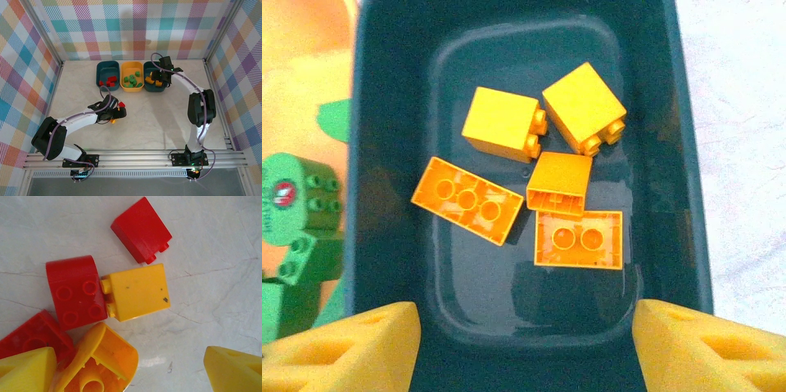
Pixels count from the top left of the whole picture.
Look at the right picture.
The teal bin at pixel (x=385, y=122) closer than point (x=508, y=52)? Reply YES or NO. YES.
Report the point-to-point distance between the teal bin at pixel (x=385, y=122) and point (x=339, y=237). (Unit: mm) About 88 mm.
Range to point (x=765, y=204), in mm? About 186 mm.
